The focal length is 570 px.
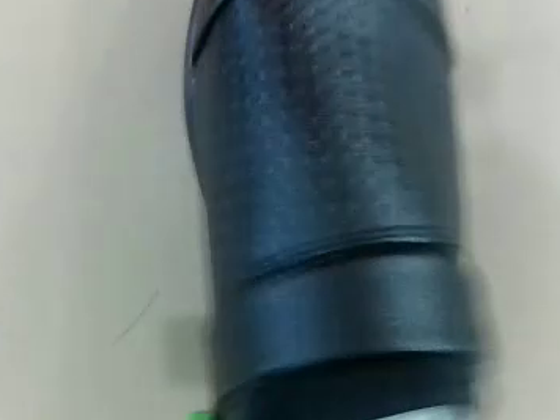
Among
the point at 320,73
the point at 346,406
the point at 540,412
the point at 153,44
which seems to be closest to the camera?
the point at 346,406

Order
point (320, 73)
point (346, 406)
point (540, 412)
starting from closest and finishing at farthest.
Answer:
point (346, 406)
point (320, 73)
point (540, 412)

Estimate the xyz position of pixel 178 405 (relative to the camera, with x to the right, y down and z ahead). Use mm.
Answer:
(-42, 81, 227)

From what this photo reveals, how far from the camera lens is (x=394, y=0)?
140 millimetres

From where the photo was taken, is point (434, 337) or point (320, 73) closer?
point (434, 337)

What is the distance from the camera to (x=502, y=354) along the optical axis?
8.68 inches

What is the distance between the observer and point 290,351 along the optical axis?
0.110 metres

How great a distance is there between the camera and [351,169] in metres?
0.121

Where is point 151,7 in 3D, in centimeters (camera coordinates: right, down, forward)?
(-4.6, -7.7, 20.0)

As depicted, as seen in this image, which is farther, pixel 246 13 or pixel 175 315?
pixel 175 315

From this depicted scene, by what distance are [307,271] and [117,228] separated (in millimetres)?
121

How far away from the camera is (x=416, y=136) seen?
130mm

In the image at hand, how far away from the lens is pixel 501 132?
0.206 meters

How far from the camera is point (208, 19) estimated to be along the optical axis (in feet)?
0.480

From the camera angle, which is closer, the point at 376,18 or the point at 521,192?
the point at 376,18

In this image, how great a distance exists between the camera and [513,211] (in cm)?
21.1

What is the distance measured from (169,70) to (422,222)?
0.123 m

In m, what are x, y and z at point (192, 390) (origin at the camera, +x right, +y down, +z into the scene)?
(-0.036, 0.074, 0.225)

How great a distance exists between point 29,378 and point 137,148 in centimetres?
11.3

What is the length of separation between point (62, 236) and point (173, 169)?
5.3cm

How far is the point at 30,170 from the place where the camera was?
0.210 metres

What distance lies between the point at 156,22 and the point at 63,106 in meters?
0.048

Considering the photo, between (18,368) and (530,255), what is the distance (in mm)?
222
